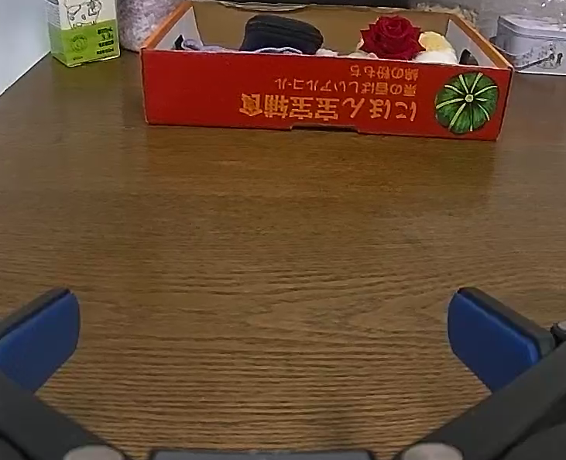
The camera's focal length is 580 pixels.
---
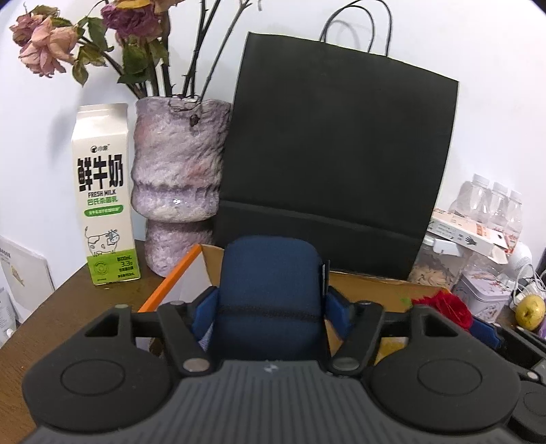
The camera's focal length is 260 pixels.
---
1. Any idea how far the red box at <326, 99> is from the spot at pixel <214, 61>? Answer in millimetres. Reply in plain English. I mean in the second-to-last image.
A string stretched from the red box at <326, 99> to the spot at pixel <214, 61> would measure 101 millimeters.
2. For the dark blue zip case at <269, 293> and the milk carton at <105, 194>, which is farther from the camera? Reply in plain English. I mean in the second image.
When the dark blue zip case at <269, 293> and the milk carton at <105, 194> are compared by camera distance, the farther is the milk carton.
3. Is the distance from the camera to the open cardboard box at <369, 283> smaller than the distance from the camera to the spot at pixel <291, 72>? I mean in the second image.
Nope
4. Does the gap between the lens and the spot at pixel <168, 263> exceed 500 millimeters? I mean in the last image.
Nope
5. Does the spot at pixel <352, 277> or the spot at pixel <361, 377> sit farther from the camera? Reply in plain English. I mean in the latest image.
In terms of distance to the camera, between the spot at pixel <352, 277> and the spot at pixel <361, 377> the larger belongs to the spot at pixel <352, 277>.
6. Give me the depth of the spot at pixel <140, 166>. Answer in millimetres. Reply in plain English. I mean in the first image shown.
From where the picture was taken, the spot at pixel <140, 166> is about 446 millimeters away.
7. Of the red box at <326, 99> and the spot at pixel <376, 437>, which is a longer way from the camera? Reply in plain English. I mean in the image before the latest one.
Seen from the camera, of the red box at <326, 99> and the spot at pixel <376, 437> the further one is the red box at <326, 99>.
